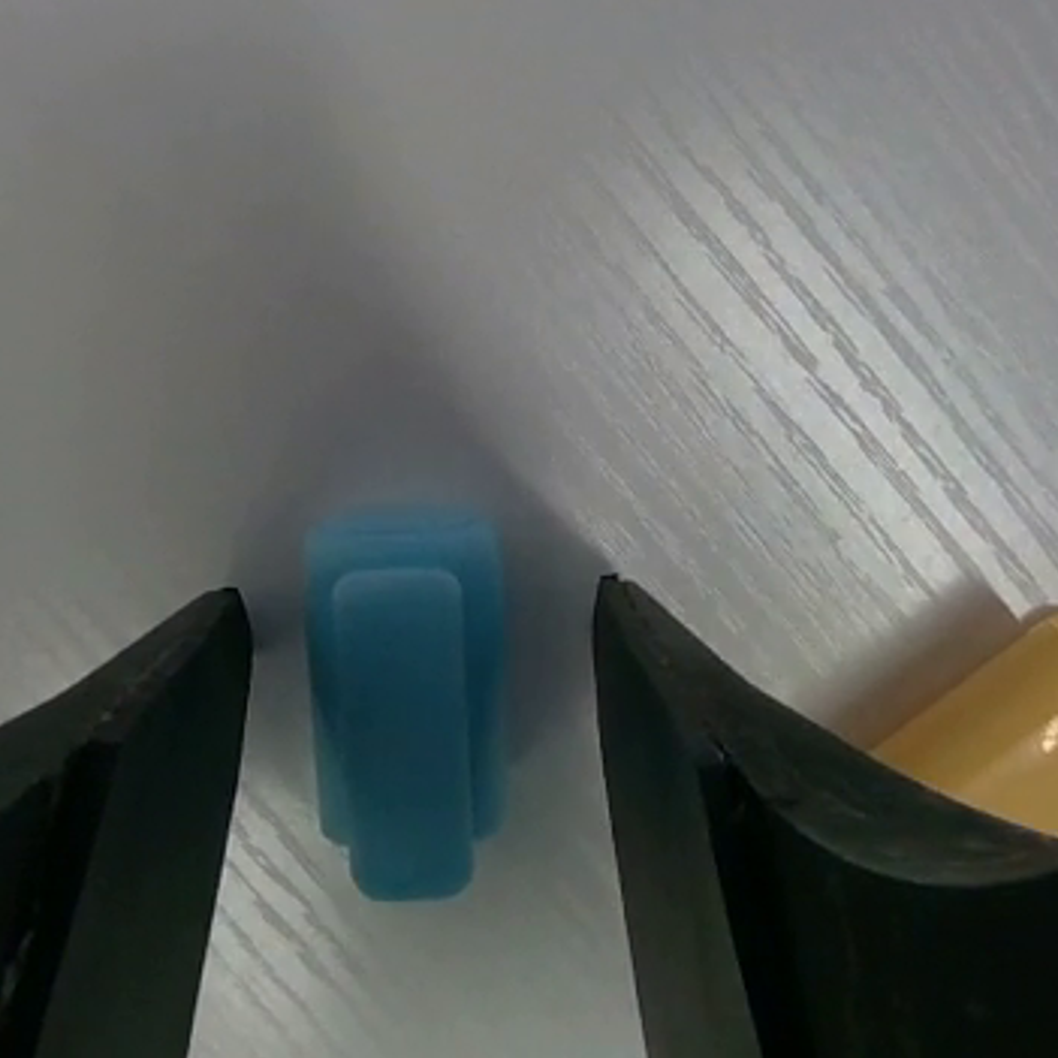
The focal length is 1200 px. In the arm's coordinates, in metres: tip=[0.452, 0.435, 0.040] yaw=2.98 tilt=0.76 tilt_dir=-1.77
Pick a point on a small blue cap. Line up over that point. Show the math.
Small blue cap: pixel (405, 586)
Where the gripper would land: (419, 605)
Gap right in the image ≈ -0.001 m
Gap up in the image ≈ 0.006 m
Image right, in the arm's axes = (cos(yaw), sin(yaw)) = (cos(2.98), sin(2.98)) = (-0.987, 0.161)
Image up, in the arm's axes = (-sin(yaw), cos(yaw)) = (-0.161, -0.987)
Move = gap right * image right + gap up * image up = -0.001 * (-0.987, 0.161) + 0.006 * (-0.161, -0.987) = (0.000, -0.006) m
Target = tip + move = (0.452, 0.435) + (0.000, -0.006) = (0.452, 0.429) m
Distance to move = sqrt(0.000^2 + (-0.006)^2) = 0.006 m
Lined up before the move (within 0.02 m)? 0.006 < 0.02, so yes
